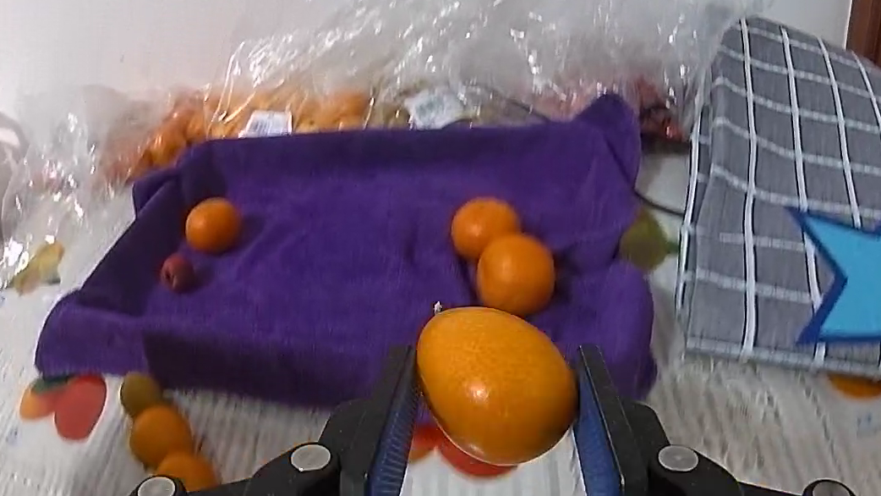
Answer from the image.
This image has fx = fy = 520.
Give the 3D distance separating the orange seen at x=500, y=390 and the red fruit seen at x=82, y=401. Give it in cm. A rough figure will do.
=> About 30 cm.
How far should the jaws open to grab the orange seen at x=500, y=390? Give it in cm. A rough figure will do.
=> The orange seen at x=500, y=390: about 3 cm.
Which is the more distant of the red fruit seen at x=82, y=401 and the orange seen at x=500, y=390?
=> I think the red fruit.
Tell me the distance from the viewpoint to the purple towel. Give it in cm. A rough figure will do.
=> The camera is 31 cm from the purple towel.
